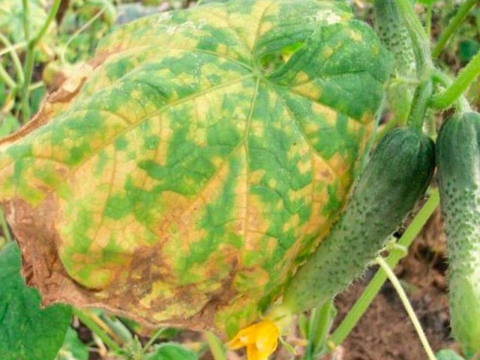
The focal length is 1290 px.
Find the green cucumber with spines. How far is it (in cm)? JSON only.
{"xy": [367, 218], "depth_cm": 59.3}
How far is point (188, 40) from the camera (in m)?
0.599
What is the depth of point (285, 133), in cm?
57.6
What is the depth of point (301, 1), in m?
0.616
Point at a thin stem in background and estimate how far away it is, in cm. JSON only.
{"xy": [381, 274], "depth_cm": 74.7}
